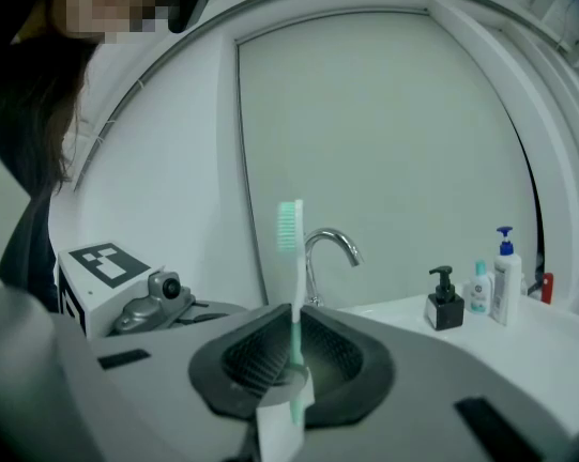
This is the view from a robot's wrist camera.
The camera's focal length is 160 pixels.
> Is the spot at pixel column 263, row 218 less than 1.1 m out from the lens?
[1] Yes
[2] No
[1]
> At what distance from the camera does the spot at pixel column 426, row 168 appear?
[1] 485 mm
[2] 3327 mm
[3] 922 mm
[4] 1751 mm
[1]
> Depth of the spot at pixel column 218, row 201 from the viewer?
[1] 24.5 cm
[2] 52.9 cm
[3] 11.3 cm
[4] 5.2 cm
[2]
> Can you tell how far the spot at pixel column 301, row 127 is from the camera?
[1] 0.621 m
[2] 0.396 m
[1]
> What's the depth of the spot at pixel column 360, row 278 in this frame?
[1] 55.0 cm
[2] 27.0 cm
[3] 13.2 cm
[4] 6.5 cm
[1]
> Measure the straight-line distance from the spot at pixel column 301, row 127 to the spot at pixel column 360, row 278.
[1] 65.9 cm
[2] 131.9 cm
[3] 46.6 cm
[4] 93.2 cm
[1]
